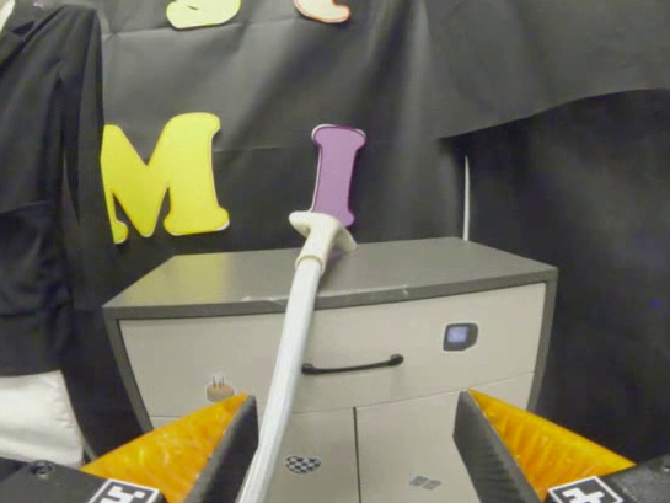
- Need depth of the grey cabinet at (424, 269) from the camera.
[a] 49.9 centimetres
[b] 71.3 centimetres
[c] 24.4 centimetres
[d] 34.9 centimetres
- [a]
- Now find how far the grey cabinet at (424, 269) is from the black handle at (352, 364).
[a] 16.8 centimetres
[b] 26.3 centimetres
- [a]
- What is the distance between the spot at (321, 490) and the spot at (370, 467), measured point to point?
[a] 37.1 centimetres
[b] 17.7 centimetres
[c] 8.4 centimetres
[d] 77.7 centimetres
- [c]
